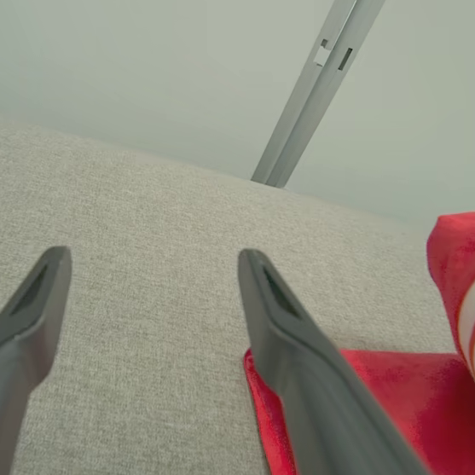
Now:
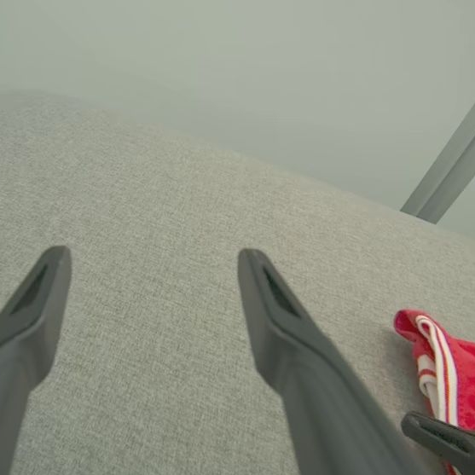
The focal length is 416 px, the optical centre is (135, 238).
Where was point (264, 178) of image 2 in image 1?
[94, 161]
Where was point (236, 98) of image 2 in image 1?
[79, 75]
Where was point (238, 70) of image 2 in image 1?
[75, 44]
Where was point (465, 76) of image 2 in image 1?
[292, 39]
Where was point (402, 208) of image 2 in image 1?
[255, 173]
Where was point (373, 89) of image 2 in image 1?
[211, 57]
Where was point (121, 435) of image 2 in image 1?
out of view
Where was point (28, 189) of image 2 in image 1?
out of view
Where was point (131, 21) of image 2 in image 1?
out of view
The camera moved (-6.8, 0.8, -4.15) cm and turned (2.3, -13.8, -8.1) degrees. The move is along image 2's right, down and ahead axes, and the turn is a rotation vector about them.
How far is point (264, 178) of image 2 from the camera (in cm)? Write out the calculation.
In image 1: (94, 161)
Lens distortion: small
Without the rotation = (94, 161) rotated by (-2.3, 13.8, 8.1) degrees = (205, 180)
Disparity in x = 205 - 264 = -59 px
Pixels from centre = 205 - 135 = 70 px
Depth = (focal length * move right - pixels from centre * move ahead) / disparity = (416 * (-6.8) - 70 * (-4.15)) / (-59) = (-2828.8 - (-290.5)) / (-59) = -2538.3 / (-59) = 43.0 cm
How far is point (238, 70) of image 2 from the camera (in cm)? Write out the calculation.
In image 1: (75, 44)
Lens distortion: small
Without the rotation = (75, 44) rotated by (-2.3, 13.8, 8.1) degrees = (202, 64)
Disparity in x = 202 - 238 = -36 px
Pixels from centre = 202 - 135 = 67 px
Depth = (focal length * move right - pixels from centre * move ahead) / disparity = (416 * (-6.8) - 67 * (-4.15)) / (-36) = (-2828.8 - (-278.05)) / (-36) = -2550.75 / (-36) = 70.9 cm
